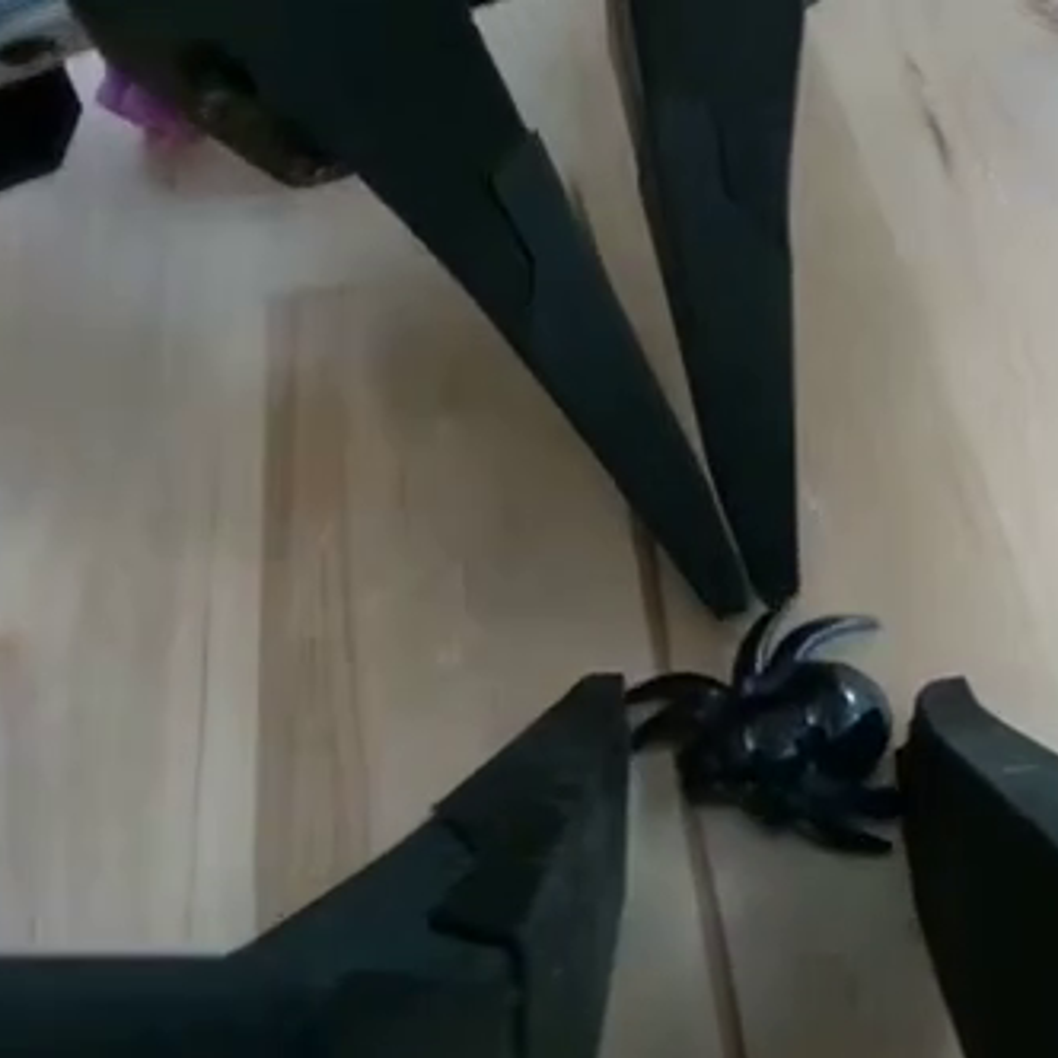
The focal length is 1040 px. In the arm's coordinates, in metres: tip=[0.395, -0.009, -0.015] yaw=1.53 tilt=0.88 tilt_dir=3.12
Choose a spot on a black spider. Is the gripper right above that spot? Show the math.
Black spider: pixel (785, 734)
Spot straight below the gripper: (780, 745)
Offset right in the image ≈ 0.000 m
Offset up in the image ≈ -0.002 m
Image right, in the arm's axes = (cos(yaw), sin(yaw)) = (cos(1.53), sin(1.53)) = (0.041, 0.999)
Image up, in the arm's axes = (-sin(yaw), cos(yaw)) = (-0.999, 0.041)
Move = offset right × image right + offset up × image up = 0.000 × (0.041, 0.999) + (-0.002) × (-0.999, 0.041) = (0.002, 0.000) m
Target = tip + move = (0.395, -0.009) + (0.002, 0.000) = (0.397, -0.009) m
Length of the move = √(0.002² + 0.000²) = 0.002 m
Lined up (within 0.02 m)? 0.002 < 0.02, so yes
